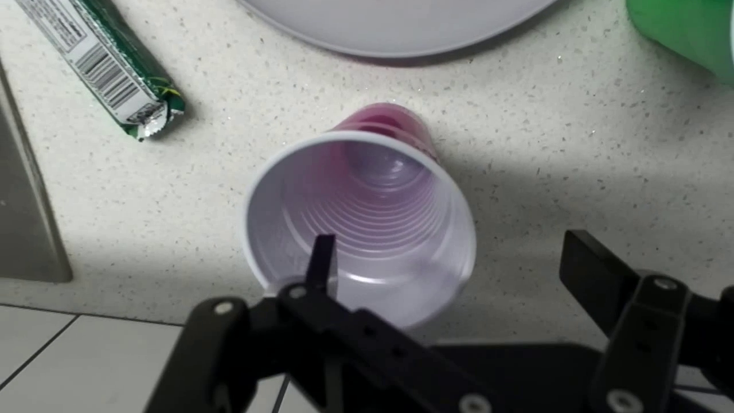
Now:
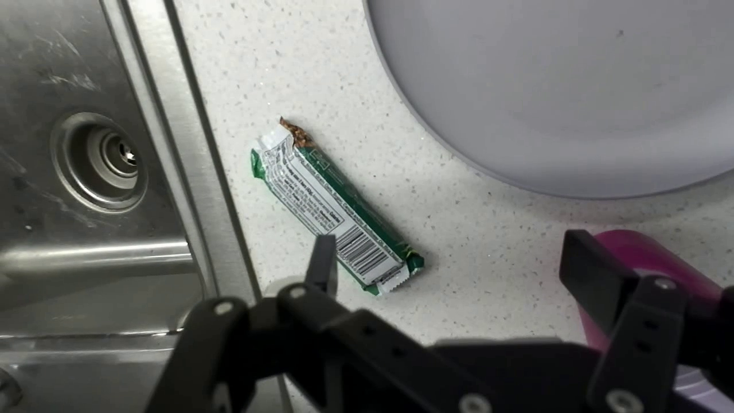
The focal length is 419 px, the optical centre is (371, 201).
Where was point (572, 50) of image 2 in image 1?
out of view
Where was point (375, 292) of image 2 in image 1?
[135, 136]
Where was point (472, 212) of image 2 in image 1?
[245, 60]
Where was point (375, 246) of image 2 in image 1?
[123, 74]
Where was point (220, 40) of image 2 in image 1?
out of view
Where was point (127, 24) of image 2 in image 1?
out of view
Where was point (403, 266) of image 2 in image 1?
[162, 107]
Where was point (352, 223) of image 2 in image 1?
[95, 41]
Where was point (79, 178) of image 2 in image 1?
out of view
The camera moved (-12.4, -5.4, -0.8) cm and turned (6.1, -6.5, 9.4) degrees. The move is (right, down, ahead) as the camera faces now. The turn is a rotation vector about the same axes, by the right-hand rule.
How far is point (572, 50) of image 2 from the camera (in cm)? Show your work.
Same point in image 1: out of view, so can't triangulate
Depth ≈ 22.7 cm
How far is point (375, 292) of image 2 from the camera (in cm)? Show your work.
Same point in image 1: (135, 136)
Lens distortion: small
With the camera's turn undone = (135, 136) rotated by (-6.1, 6.5, -9.4) degrees = (192, 216)
Parallax in x = 192 - 375 = -183 px
Pixels from centre = 192 - 371 = -179 px
Depth = (focal length · move right - pixels from centre · move ahead) / parallax = (419 · (-12.4) - (-179) · (-0.8)) / (-183) = (-5195.6 - 143.2) / (-183) = -5338.8 / (-183) = 29.2 cm
